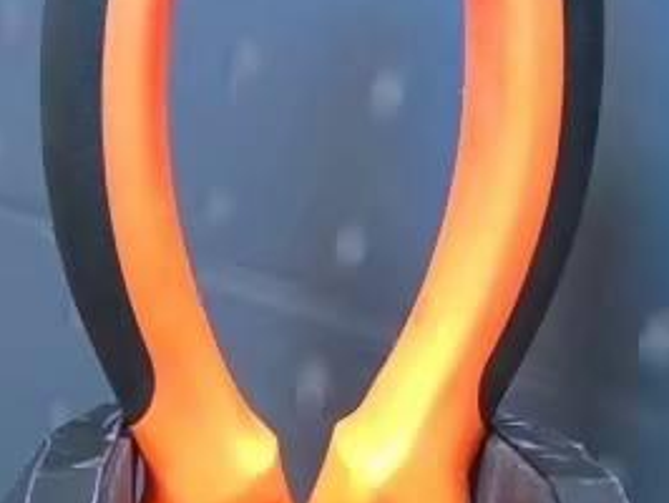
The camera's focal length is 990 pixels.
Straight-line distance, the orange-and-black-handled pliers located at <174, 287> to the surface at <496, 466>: 3.7 centimetres.
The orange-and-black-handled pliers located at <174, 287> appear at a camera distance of 9.4 centimetres.
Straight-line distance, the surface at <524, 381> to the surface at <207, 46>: 7.7 centimetres.
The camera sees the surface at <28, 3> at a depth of 18.7 centimetres.
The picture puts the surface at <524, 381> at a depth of 16.0 centimetres.
